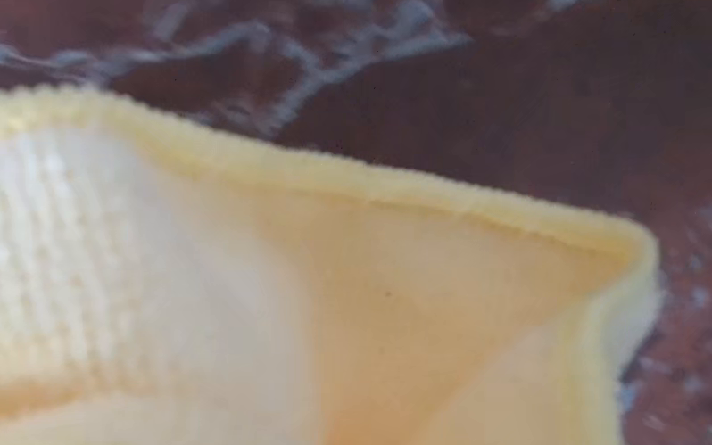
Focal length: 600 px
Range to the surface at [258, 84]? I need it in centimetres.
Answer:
Looks like 15.9 cm.
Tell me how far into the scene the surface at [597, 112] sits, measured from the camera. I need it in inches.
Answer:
Estimated at 7.1 in.
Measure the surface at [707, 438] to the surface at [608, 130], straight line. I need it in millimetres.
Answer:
About 91 mm.
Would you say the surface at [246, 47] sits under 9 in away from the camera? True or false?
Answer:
true
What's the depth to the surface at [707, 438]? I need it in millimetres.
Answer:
Maybe 199 mm.
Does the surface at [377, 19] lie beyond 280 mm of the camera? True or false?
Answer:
false
